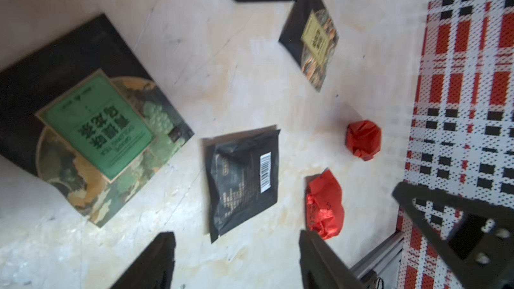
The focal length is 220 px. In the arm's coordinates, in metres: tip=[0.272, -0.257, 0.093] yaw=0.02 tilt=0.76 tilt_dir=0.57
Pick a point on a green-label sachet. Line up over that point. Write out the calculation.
Green-label sachet: at (82, 133)
Where the gripper would land: (165, 185)
Offset right in the image ≈ -0.048 m
Offset up in the image ≈ 0.042 m
Image right, in the arm's axes = (cos(yaw), sin(yaw)) = (cos(0.02), sin(0.02)) = (1.000, 0.020)
Image up, in the arm's axes = (-sin(yaw), cos(yaw)) = (-0.020, 1.000)
Move = offset right * image right + offset up * image up = -0.048 * (1.000, 0.020) + 0.042 * (-0.020, 1.000) = (-0.049, 0.041) m
Target = tip + move = (0.272, -0.257) + (-0.049, 0.041) = (0.223, -0.216) m
Distance to move = sqrt((-0.049)^2 + 0.041^2) = 0.064 m
Lined up before moving (within 0.02 m)? 0.064 >= 0.02, so no
